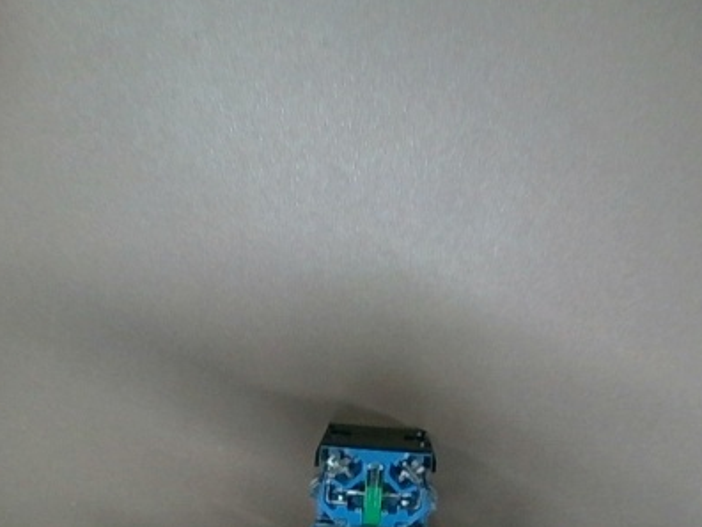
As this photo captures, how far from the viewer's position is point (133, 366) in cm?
22.4

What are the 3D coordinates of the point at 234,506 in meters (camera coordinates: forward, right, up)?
(0.224, -0.039, -0.081)

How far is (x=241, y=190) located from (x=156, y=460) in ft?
0.302

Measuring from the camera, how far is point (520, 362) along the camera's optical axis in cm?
22.0

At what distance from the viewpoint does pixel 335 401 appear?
22.2cm

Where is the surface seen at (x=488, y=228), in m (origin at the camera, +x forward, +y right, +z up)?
(0.220, 0.044, 0.011)

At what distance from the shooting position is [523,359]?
22.0cm

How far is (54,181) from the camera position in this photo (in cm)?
22.5

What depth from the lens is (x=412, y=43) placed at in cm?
22.1

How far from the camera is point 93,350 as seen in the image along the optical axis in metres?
0.225

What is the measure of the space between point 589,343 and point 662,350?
2.4 cm

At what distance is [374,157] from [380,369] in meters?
0.068

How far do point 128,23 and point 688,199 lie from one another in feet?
0.606

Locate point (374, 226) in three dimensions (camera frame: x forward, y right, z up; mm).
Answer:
(221, 8, 11)

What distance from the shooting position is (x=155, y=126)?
22.4cm

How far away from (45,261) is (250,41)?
0.312ft

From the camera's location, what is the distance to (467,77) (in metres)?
0.220

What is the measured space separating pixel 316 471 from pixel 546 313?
0.291 ft
